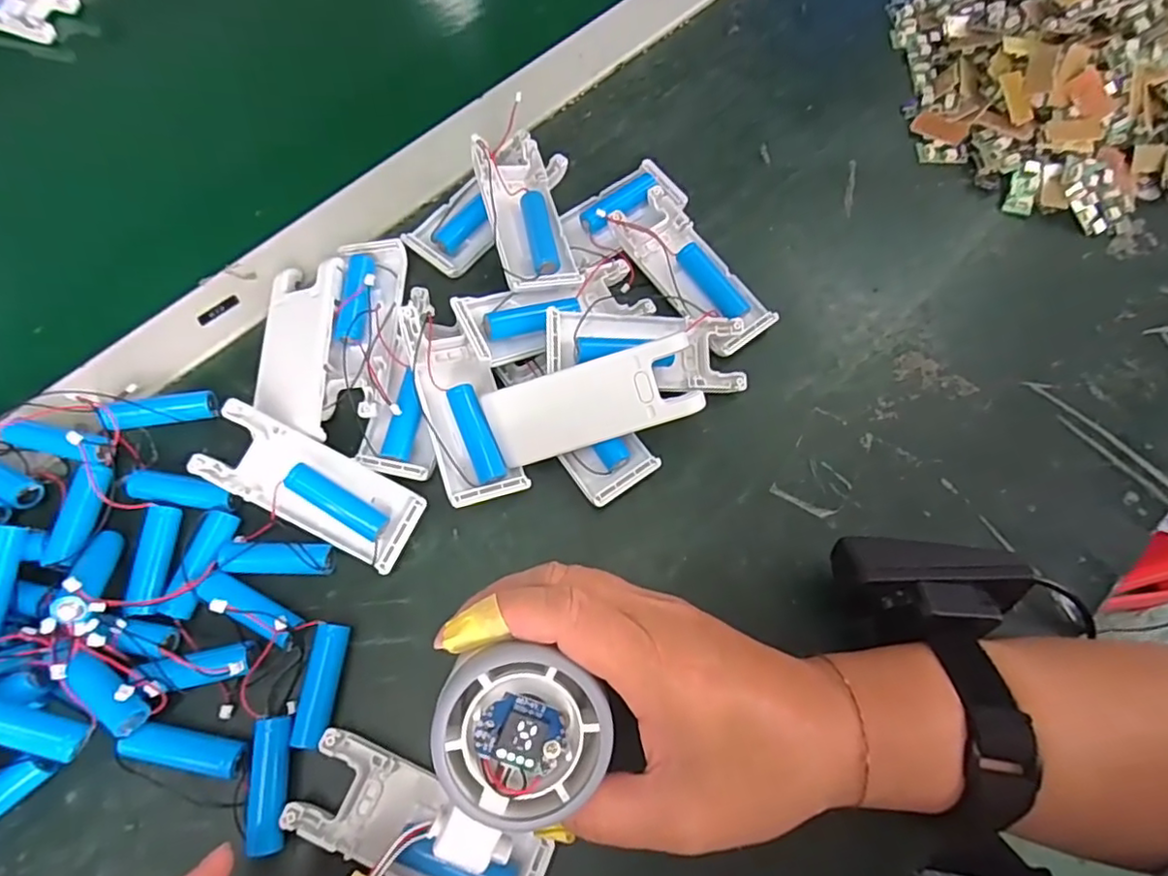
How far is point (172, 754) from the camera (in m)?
0.25
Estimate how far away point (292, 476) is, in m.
0.28
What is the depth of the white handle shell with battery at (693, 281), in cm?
34.2
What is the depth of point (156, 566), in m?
0.28
